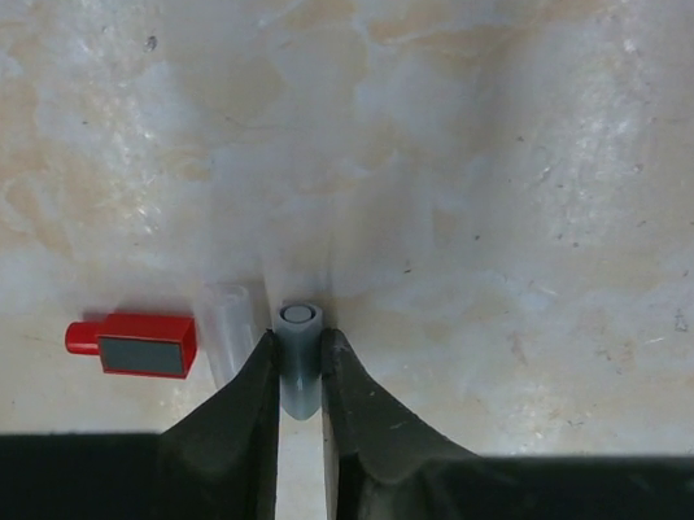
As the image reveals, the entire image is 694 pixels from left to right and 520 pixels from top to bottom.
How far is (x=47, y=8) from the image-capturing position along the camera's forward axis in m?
0.114

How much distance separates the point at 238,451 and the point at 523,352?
100 millimetres

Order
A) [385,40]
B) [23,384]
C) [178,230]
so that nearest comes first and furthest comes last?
[385,40] < [178,230] < [23,384]

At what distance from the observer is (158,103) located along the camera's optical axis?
0.122 meters

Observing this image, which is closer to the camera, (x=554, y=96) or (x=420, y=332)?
(x=554, y=96)

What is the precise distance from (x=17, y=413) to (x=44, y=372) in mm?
22

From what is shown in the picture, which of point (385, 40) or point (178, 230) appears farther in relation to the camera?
point (178, 230)

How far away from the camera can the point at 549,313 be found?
144 millimetres

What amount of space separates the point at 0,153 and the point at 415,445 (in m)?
0.118

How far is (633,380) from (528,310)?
3.7cm

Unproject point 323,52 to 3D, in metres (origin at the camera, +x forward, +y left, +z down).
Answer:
(0.116, 0.005, -0.043)

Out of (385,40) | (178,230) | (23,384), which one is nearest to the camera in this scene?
(385,40)

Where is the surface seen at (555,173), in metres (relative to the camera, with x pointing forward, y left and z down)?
(0.127, -0.046, -0.019)

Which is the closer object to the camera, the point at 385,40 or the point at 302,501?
the point at 385,40

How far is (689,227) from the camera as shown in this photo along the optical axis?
5.18 inches

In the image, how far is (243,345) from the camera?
151mm

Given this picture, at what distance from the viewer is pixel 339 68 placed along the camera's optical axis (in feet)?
0.386

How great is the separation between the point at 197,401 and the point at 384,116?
3.91 inches

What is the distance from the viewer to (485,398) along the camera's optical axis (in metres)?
0.158

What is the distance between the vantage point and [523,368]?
15.2 cm

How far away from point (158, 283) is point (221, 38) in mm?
64

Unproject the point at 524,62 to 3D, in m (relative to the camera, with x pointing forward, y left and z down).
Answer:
(0.116, -0.036, -0.040)

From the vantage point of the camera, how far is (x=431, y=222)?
13.3cm
